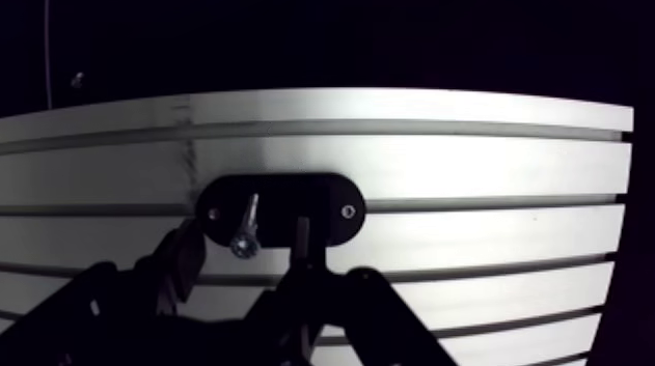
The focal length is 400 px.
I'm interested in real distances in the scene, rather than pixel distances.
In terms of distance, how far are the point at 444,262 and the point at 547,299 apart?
0.102 metres

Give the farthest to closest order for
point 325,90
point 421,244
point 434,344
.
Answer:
point 421,244, point 325,90, point 434,344

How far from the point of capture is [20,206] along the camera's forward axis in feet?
0.809

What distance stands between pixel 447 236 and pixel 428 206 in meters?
0.025

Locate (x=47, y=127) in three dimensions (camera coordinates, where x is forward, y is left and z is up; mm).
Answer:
(231, 199, 42)

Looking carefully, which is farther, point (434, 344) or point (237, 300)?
point (237, 300)

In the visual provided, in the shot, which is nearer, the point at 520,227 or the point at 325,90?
the point at 325,90

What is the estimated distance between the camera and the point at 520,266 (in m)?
0.270

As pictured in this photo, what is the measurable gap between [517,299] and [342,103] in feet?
0.640

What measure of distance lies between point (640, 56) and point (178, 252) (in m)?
0.359

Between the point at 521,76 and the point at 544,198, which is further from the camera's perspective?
the point at 544,198

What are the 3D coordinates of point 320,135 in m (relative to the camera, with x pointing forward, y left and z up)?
(0.242, 0.004, 0.029)

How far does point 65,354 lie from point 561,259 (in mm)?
318

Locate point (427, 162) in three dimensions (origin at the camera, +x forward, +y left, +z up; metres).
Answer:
(0.246, -0.063, 0.013)

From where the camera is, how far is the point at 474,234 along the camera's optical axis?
0.257 metres

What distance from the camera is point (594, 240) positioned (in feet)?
0.861

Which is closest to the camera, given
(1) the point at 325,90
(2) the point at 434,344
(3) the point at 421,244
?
(2) the point at 434,344

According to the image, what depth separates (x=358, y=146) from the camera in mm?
243

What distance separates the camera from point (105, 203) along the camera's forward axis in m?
0.244

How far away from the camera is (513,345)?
0.278 m

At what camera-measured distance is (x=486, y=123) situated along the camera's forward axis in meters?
0.248

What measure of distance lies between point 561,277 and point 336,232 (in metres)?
0.186

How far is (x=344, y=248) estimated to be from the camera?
10.03 inches
